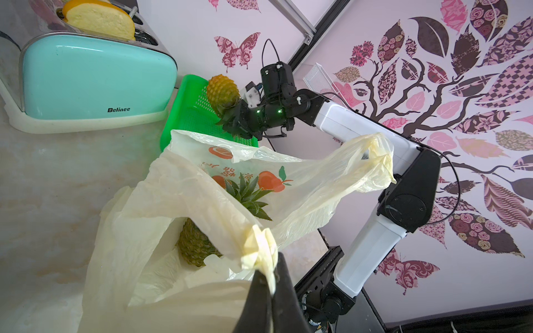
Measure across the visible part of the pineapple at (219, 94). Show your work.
Actual span ≈ 9.0 cm
Edges: (210, 103), (233, 81)
Span in the image = √((233 - 210)² + (103 - 81)²) = 32 px
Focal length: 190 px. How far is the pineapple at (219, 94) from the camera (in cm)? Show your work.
Distance = focal length · actual span / span in the image = 190 · 9.0 / 32 = 53.4 cm
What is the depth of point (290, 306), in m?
0.06
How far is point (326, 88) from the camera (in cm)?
78.6
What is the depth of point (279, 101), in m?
0.41
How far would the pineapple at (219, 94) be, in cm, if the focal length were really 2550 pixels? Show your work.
Distance = focal length · actual span / span in the image = 2550 · 9.0 / 32 = 717.2 cm
